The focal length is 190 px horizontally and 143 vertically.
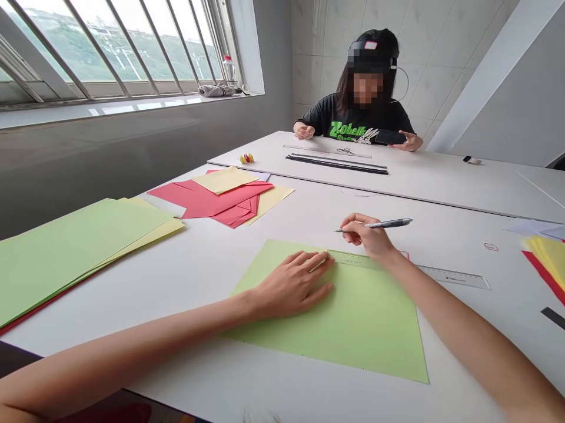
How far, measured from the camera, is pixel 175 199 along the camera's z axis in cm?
55.8

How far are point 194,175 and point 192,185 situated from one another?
82mm

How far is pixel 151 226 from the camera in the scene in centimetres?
46.6

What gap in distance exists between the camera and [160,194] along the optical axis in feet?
1.918

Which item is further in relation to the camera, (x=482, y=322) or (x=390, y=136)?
(x=390, y=136)

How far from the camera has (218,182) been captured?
61.5 centimetres

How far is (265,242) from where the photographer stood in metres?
0.403

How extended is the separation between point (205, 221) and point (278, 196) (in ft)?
0.643

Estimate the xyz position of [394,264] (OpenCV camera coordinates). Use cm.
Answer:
(17.3, 11.0, 26.0)

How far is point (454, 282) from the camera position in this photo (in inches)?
11.36

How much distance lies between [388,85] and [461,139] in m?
0.476

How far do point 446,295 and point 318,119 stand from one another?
3.516ft

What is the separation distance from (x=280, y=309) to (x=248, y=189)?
0.410 m

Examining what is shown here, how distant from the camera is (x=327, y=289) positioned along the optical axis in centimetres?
29.7

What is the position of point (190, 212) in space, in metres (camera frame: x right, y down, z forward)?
(-0.214, 0.005, 0.505)

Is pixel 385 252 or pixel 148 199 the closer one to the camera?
pixel 385 252

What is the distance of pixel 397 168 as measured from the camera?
658 mm

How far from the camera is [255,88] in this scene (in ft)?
4.102

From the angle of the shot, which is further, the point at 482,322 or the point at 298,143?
the point at 298,143

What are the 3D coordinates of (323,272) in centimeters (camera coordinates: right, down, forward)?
(7.1, 13.9, 31.2)

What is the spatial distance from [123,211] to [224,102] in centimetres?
103.5

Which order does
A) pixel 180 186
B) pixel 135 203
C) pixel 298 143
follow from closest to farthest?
pixel 135 203
pixel 180 186
pixel 298 143

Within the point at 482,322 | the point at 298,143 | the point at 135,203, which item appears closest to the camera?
the point at 482,322
